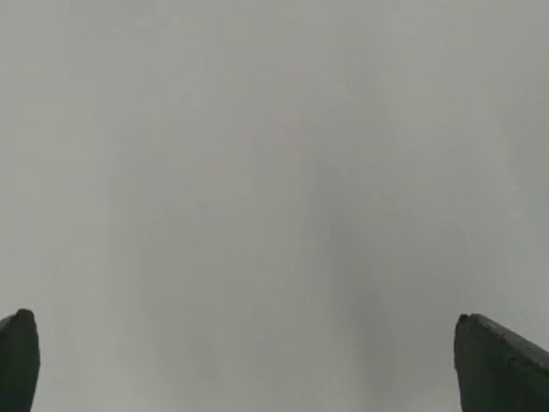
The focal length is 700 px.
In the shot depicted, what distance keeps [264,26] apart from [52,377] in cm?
19.3

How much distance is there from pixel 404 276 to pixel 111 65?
17.9 centimetres

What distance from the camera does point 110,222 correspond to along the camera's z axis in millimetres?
330

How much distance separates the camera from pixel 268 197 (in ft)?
0.995

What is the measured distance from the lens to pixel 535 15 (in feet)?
0.907

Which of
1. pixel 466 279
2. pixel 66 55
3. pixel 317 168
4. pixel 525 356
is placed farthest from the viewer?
pixel 66 55

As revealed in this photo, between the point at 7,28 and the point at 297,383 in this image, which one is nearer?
the point at 297,383

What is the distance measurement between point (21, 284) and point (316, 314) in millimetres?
154

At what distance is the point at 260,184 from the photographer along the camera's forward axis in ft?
1.003

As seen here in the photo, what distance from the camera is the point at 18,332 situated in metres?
0.134

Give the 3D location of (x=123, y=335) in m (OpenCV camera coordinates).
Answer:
(-0.069, 0.060, 0.316)

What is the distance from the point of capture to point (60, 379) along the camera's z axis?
32.5cm

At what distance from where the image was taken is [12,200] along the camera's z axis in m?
0.353

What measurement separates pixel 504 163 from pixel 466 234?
0.031 meters

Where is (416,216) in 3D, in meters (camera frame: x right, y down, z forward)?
(0.056, 0.004, 0.279)

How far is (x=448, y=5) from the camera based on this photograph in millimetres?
289

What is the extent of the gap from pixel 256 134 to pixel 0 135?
0.479 ft

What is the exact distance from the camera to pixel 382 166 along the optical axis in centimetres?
28.7

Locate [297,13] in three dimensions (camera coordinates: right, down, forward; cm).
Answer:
(1.0, -8.6, 31.4)

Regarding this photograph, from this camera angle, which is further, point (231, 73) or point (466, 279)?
point (231, 73)

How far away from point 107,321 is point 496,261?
0.175 meters

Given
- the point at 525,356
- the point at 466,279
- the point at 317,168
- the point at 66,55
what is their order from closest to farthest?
the point at 525,356, the point at 466,279, the point at 317,168, the point at 66,55

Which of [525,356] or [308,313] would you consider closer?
[525,356]
